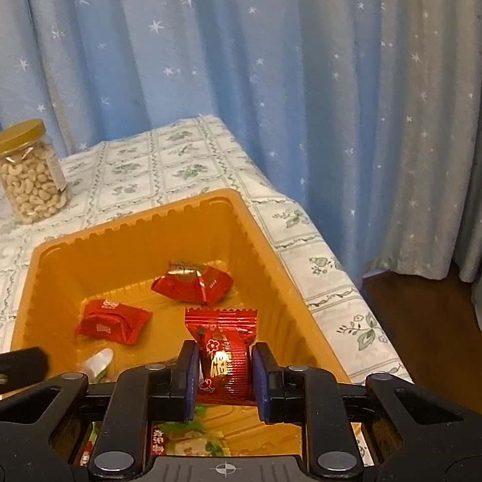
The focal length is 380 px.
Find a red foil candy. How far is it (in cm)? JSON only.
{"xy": [224, 336], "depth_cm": 14.4}
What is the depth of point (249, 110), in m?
0.87
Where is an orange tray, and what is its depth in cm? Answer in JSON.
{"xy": [114, 260], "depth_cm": 36.8}
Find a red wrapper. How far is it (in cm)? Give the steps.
Pixel: (190, 283)
Edge pixels: (156, 279), (229, 287)
Size in the image = √((229 − 156)² + (287 − 279)²) = 73 px
Actual size ≈ 6.6 cm
Distance from the camera = focal length × actual size / size in the image = 380 × 6.6 / 73 = 34.4 cm
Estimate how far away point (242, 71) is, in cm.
81.1
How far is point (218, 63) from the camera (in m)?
0.75
